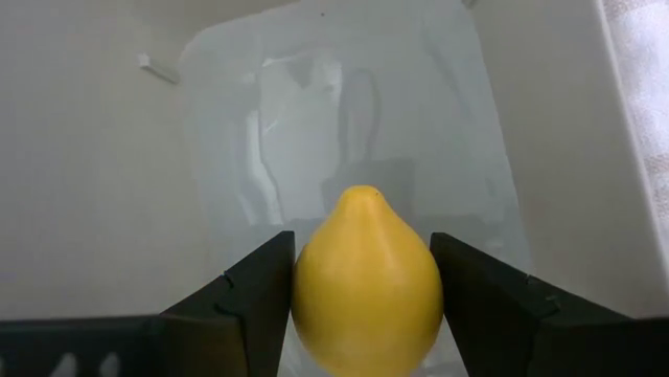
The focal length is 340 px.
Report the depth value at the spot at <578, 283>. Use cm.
Roughly 11.0 centimeters from the viewpoint.
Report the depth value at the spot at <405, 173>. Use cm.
Roughly 11.8 centimeters from the viewpoint.
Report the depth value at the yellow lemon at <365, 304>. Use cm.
Roughly 7.9 centimeters from the viewpoint.
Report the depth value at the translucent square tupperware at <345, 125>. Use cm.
Roughly 11.9 centimeters from the viewpoint.
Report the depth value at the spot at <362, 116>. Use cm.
Roughly 11.8 centimeters from the viewpoint.
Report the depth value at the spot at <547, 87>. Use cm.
Roughly 10.4 centimeters from the viewpoint.
